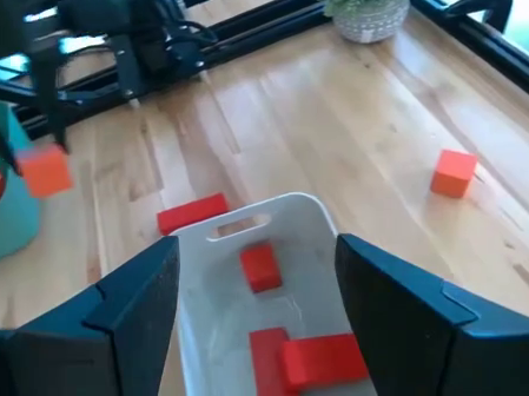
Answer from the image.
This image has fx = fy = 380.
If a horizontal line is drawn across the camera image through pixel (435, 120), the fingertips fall below it.
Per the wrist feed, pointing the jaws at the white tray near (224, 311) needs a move down.
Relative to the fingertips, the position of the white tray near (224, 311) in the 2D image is lower.
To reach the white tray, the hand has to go left.
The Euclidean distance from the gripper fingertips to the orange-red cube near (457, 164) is 312 mm.
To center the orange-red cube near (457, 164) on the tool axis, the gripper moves 201 mm to the right and 48 mm down.
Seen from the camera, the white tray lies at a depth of 346 mm.
